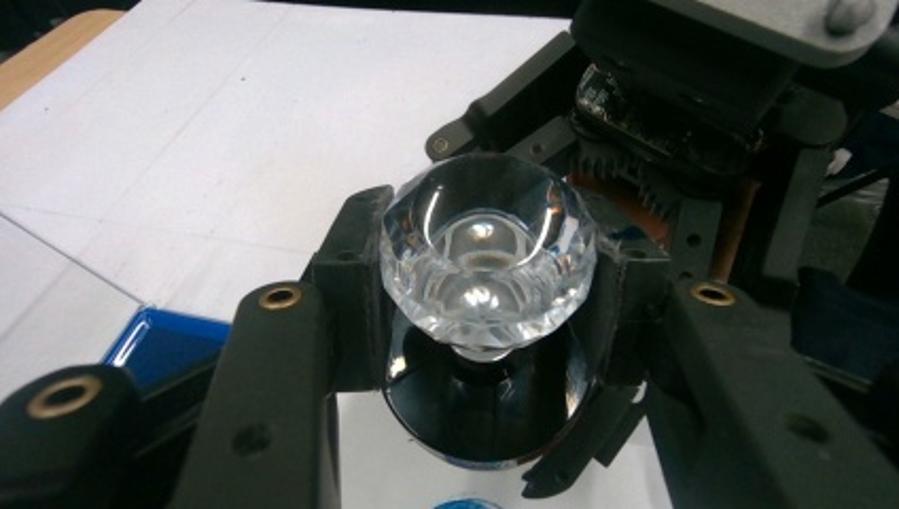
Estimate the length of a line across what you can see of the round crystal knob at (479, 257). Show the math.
Real size ~ 3.7 cm
Edges: (414, 323), (558, 179)
Apparent size = sqrt((558 - 414)**2 + (323 - 179)**2) = 204 px
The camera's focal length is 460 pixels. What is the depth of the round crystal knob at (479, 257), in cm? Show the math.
Depth = focal length * real size / apparent size = 460 * 3.7 / 204 = 8.3 cm
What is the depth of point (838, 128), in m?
0.11
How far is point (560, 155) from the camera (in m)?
0.13
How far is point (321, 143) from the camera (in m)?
0.31
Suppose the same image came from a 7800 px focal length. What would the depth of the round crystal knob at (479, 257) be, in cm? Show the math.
Depth = focal length * real size / apparent size = 7800 * 3.7 / 204 = 141.5 cm
